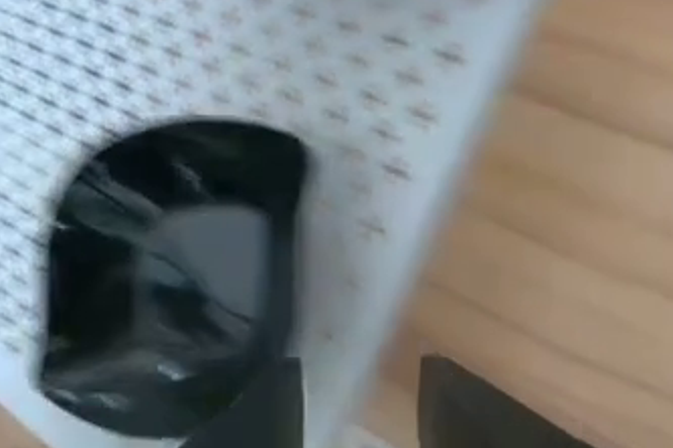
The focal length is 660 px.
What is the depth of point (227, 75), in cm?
19.8
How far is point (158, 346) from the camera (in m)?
0.170
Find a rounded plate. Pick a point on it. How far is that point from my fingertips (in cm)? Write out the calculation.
Where the fingertips would meet: at (364, 384), depth ≈ 10.9 cm
Rounded plate: at (168, 279), depth ≈ 16.8 cm
Ahead = object depth - fingertip depth = 16.8 - 10.9 = 5.9 cm
Right of the fingertips ≈ -4.4 cm
Down from the fingertips ≈ -1.7 cm
Total distance = sqrt(ahead^2 + right^2 + down^2) = sqrt(5.9^2 + (-4.4)^2 + (-1.7)^2) = 7.6 cm
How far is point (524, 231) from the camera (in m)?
0.288
